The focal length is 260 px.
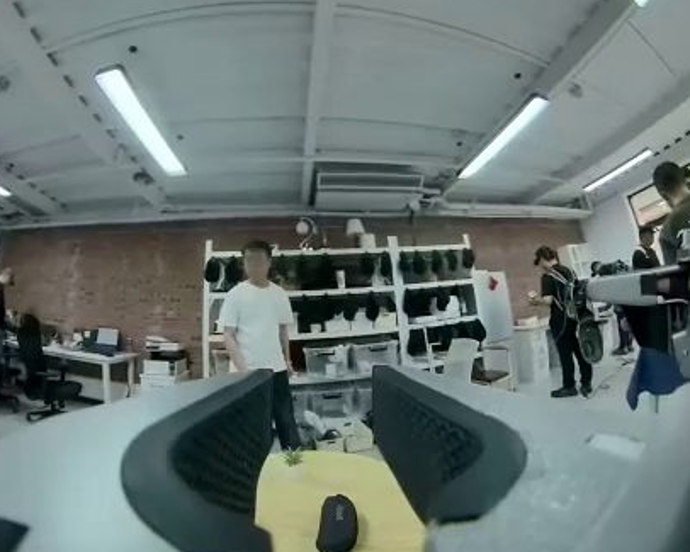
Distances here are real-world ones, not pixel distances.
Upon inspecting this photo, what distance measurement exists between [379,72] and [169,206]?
3.08 meters

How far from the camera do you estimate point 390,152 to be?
2.67 metres

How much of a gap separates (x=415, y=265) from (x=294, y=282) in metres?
1.34

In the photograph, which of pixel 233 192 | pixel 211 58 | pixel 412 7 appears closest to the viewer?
pixel 412 7

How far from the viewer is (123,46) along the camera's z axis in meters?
0.95

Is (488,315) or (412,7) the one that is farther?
(488,315)

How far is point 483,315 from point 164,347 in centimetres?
365.6

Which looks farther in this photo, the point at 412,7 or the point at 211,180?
the point at 211,180

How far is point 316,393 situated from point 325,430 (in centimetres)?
38.0

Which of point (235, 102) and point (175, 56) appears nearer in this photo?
point (175, 56)

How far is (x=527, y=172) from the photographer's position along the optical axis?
3.17m

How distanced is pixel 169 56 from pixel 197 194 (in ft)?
6.96

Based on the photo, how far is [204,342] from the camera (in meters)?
2.30

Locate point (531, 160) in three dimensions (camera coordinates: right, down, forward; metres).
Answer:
(2.605, -1.511, 2.923)

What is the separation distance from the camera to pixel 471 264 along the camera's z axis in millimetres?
2930

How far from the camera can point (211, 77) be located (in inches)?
56.09

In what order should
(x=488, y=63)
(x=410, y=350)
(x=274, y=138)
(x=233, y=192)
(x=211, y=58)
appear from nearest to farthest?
(x=211, y=58)
(x=488, y=63)
(x=274, y=138)
(x=410, y=350)
(x=233, y=192)

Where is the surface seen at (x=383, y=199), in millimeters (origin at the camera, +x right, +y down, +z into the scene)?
(497, -969, 3171)

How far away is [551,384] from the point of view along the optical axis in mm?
2762

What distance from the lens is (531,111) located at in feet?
5.21

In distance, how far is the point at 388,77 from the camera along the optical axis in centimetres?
164.4

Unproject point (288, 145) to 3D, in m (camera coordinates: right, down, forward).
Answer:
(-0.581, -1.342, 2.386)

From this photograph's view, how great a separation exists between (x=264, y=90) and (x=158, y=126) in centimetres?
86.2
